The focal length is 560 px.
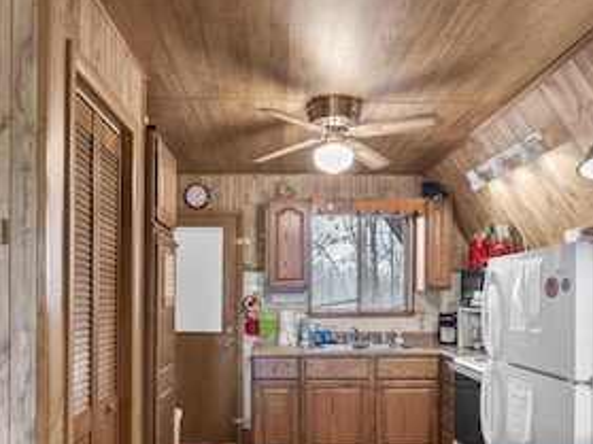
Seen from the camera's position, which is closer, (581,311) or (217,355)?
(581,311)

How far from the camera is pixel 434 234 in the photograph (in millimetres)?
4876

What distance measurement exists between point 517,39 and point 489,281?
1.16 meters

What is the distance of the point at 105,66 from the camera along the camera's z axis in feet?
7.77

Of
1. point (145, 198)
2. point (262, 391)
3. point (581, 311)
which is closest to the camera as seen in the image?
point (581, 311)

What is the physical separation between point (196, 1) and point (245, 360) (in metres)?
3.35

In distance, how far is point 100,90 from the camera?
223 cm

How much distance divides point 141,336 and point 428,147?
2620mm

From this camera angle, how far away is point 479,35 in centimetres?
259

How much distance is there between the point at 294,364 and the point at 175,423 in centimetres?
129

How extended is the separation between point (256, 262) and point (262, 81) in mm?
2249

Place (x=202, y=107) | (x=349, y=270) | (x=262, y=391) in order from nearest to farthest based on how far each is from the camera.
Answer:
(x=202, y=107)
(x=262, y=391)
(x=349, y=270)

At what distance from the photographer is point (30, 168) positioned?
170 cm

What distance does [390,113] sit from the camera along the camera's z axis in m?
3.59

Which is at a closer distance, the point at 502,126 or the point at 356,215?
the point at 502,126

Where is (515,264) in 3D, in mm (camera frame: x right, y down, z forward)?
(1033, 218, 2686)

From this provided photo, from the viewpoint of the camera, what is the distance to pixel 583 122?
295 cm

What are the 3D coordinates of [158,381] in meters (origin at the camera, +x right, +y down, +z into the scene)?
(-0.72, 0.84, 2.84)

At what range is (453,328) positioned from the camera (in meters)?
4.91

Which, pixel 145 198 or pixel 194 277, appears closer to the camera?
pixel 145 198

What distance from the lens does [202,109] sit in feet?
11.4

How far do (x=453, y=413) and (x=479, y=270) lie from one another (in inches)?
53.7

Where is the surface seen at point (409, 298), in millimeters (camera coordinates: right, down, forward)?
(1005, 712, 5024)
